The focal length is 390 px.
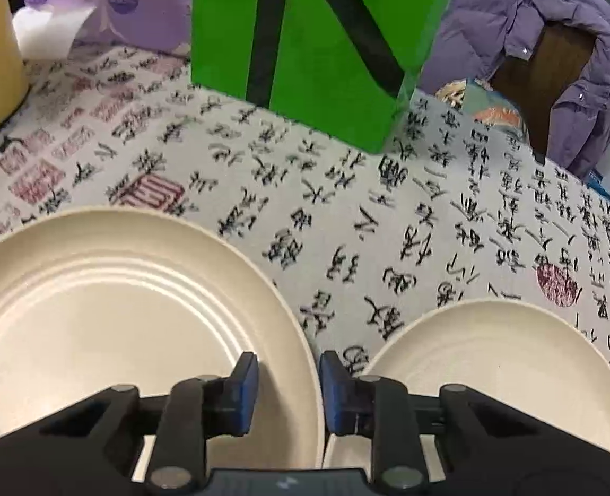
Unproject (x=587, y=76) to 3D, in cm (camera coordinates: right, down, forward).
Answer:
(61.4, -37.8, 63.0)

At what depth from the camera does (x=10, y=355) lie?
5.51 inches

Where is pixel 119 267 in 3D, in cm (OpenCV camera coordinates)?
(-8.8, 0.8, 17.3)

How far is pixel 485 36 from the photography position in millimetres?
705

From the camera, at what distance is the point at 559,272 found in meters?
0.253

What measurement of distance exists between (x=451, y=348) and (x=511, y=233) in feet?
0.414

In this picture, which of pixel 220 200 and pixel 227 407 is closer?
pixel 227 407

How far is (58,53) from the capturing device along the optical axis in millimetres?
294

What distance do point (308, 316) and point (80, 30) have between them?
365mm

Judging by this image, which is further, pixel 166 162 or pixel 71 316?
pixel 166 162

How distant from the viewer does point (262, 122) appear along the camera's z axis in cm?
28.9

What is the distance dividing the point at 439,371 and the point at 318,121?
19.6 centimetres

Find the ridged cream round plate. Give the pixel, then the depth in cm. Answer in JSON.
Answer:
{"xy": [113, 311], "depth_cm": 16.3}

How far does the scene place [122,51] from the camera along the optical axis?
1.101 feet

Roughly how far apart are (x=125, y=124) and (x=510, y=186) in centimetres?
31.2

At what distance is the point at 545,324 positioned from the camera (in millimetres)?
192

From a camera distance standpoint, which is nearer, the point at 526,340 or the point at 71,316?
the point at 71,316

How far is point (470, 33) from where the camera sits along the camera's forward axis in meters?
0.712
